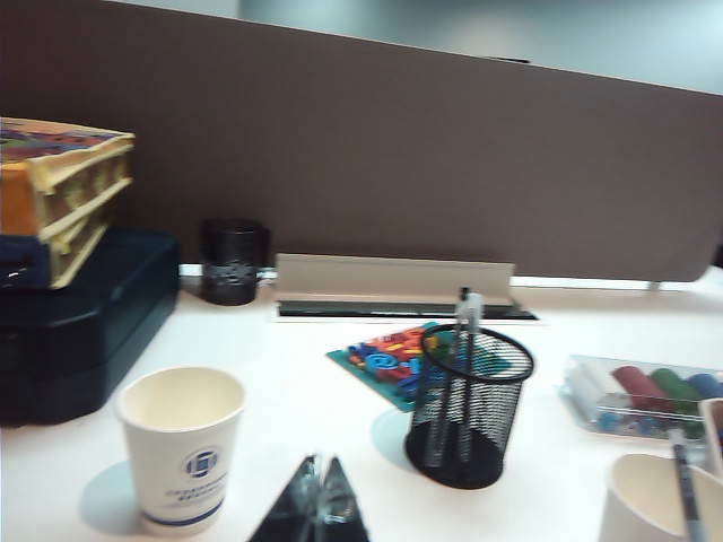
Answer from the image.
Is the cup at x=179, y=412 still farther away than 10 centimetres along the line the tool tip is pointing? Yep
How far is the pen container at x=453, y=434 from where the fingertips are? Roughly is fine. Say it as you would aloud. Thirty-two centimetres
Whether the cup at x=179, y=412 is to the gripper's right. Nope
